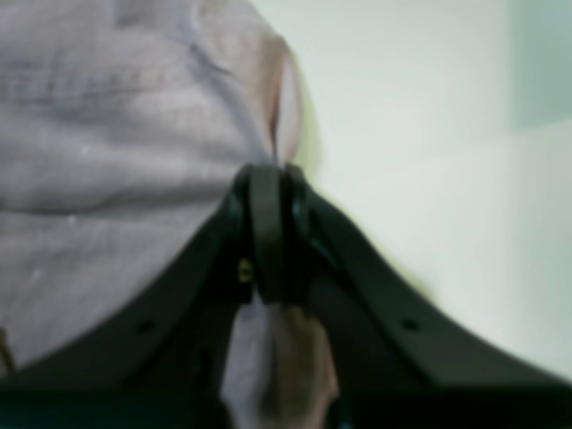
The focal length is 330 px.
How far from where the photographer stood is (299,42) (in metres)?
0.119

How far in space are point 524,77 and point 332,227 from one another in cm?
9.5

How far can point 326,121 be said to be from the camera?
0.117 metres

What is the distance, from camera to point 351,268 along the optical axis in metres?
0.074

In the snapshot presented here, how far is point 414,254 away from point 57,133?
0.463 ft

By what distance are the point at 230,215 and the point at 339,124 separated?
5.3 cm

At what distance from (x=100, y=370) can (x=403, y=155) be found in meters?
0.106

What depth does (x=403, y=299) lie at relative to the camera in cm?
6.5

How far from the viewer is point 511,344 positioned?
0.363 feet

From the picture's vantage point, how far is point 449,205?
0.115 metres

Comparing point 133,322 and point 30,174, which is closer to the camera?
point 133,322

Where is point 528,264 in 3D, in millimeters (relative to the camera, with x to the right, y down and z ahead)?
(84, 17, 113)

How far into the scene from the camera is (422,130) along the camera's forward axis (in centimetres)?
11.6

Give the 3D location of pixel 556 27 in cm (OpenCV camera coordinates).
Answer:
(9.9, -6.9, 11.9)

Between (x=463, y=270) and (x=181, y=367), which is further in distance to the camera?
(x=463, y=270)

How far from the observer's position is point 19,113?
0.125 metres

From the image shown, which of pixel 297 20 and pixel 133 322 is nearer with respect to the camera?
pixel 133 322

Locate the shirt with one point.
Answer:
[47,148]
